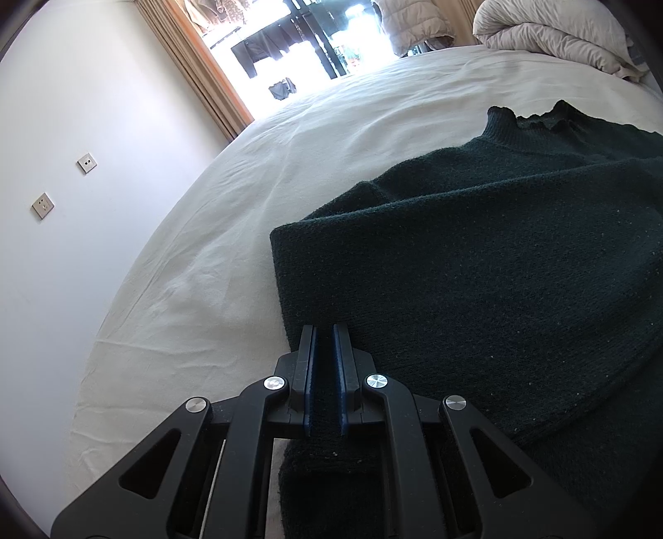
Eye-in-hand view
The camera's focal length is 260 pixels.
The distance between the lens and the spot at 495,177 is 15.1 centimeters.
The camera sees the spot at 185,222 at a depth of 37.9 centimeters.
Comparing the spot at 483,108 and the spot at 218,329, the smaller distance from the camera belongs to the spot at 218,329.
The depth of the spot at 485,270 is 11.5 centimeters.
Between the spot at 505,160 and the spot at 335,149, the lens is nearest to the spot at 505,160.
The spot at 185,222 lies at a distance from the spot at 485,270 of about 41.8 centimeters.
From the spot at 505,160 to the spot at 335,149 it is 21.2 centimeters.
